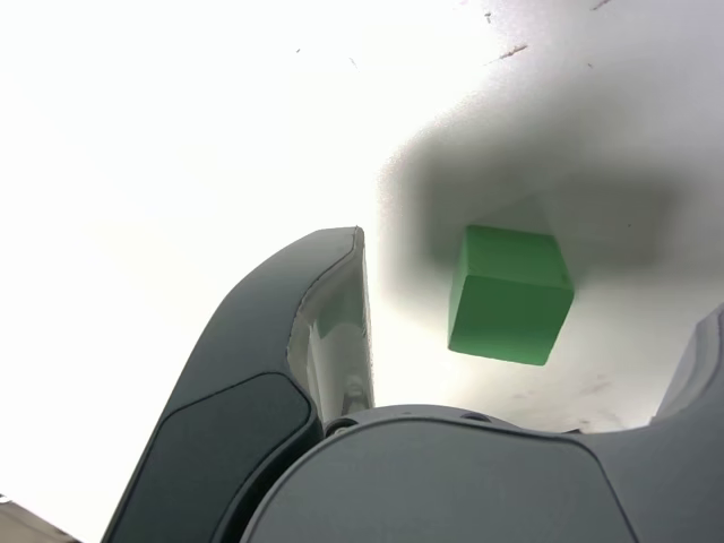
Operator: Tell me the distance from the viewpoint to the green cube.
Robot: 16.4 cm
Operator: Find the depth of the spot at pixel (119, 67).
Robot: 18.4 cm
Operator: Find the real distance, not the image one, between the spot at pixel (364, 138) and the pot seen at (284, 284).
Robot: not in view
